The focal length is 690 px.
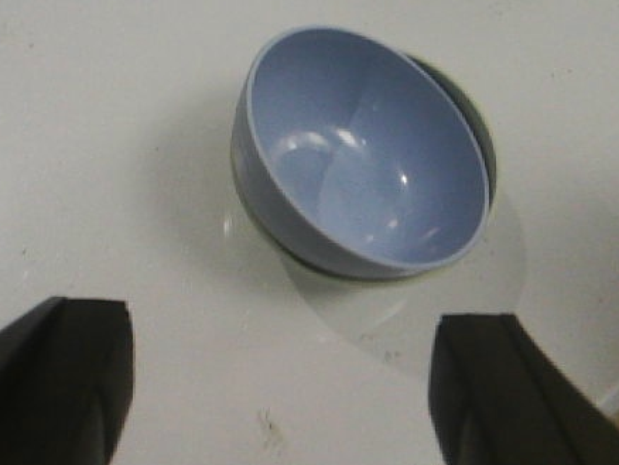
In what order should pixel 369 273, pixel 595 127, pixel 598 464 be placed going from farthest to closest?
1. pixel 595 127
2. pixel 369 273
3. pixel 598 464

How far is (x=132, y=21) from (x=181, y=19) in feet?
0.097

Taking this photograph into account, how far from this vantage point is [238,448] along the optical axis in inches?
13.39

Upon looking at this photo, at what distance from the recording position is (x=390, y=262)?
11.37 inches

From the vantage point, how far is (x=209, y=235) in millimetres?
372

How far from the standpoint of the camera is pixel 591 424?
87mm

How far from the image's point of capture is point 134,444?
33.4 centimetres

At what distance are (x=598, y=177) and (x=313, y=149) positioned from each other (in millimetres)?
177

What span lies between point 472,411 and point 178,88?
339mm

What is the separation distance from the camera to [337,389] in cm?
35.5

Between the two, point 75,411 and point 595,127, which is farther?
point 595,127

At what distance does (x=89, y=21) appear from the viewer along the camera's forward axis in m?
0.406

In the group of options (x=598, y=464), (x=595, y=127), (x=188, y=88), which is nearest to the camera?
(x=598, y=464)

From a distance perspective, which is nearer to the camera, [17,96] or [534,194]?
[17,96]

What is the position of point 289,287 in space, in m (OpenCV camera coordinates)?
(-0.011, 0.029, 0.369)

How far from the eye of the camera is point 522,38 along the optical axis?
17.49 inches

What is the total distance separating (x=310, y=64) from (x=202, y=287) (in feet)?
0.422

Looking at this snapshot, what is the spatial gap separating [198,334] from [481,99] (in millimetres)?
222

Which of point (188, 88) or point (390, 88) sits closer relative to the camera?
point (390, 88)

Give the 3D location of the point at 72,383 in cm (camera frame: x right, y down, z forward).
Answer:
(-3.1, 2.0, 9.2)

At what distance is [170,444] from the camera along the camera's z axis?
1.103 ft

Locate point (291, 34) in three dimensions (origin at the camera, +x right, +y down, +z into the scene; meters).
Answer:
(-0.008, -0.094, 0.324)

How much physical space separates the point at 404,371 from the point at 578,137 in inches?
7.23
